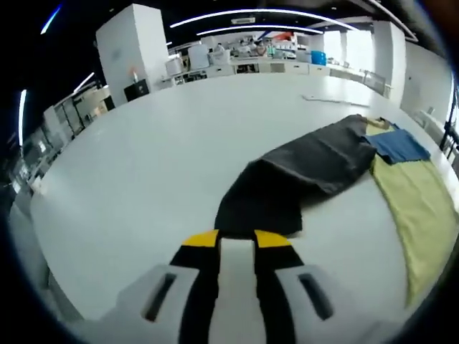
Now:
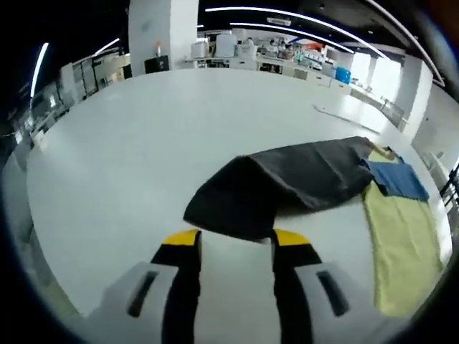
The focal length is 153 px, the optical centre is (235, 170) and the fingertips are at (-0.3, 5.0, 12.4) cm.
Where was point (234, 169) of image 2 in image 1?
[250, 174]
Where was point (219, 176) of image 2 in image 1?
[239, 184]
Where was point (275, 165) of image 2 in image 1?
[287, 162]
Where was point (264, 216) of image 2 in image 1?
[290, 211]
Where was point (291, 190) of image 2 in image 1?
[311, 181]
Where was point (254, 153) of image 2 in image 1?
[262, 155]
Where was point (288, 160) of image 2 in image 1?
[295, 155]
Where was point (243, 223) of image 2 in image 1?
[270, 223]
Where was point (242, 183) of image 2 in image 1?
[259, 187]
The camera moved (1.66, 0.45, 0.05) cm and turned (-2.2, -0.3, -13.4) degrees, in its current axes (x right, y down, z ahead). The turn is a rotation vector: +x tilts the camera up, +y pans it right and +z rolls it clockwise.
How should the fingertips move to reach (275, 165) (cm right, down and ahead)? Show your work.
Same point in image 1: (287, 162)
Lens distortion: too large to triangulate
Estimated depth ≈ 20.9 cm
Right of the camera ≈ 5.6 cm
Down from the camera ≈ -0.8 cm
Offset = (right, down, depth) - fingertips = (5.6, -0.8, 20.9) - (-0.3, 5.0, 12.4) = (5.9, -5.8, 8.5) cm
Between the fingers? no
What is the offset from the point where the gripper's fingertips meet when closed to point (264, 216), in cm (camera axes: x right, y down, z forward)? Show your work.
Same point in image 1: (290, 211)
Lens distortion: too large to triangulate
Estimated depth ≈ 15.4 cm
Right of the camera ≈ 3.1 cm
Down from the camera ≈ 4.8 cm
Offset = (right, down, depth) - fingertips = (3.1, 4.8, 15.4) - (-0.3, 5.0, 12.4) = (3.4, -0.2, 3.0) cm
Between the fingers? no
